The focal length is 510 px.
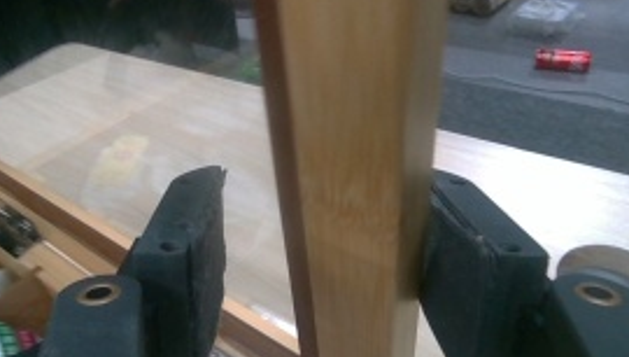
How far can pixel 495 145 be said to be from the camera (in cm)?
34.0

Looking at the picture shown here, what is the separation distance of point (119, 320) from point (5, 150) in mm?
194

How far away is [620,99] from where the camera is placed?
1390 mm

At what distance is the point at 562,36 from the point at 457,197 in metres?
1.781

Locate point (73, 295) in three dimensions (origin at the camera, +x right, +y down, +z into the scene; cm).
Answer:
(-3.2, 1.5, 6.4)

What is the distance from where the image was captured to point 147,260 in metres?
0.071

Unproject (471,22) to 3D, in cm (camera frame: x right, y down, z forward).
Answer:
(53.2, -53.3, 176.8)

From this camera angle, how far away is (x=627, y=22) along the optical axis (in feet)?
5.502

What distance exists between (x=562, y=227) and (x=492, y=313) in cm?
23.7

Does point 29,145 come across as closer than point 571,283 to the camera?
No

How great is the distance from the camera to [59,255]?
0.199 meters

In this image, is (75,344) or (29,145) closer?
(75,344)

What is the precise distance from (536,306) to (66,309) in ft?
0.209

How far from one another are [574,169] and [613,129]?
115.0 centimetres

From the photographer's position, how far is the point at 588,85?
4.750 ft

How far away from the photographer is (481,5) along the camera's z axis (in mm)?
1789

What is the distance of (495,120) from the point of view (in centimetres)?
136.9

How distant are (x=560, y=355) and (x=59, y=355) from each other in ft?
0.198

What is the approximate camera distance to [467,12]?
181.9 centimetres

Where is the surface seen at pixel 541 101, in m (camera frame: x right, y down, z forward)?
(0.604, -0.207, 1.408)
